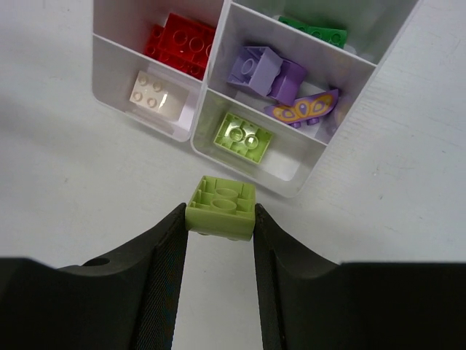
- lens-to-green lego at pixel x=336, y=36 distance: 23.1 centimetres.
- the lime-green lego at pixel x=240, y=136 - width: 3.2 centimetres.
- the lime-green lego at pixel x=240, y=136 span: 4.8 centimetres.
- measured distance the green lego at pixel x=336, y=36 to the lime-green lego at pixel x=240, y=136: 11.5 centimetres.
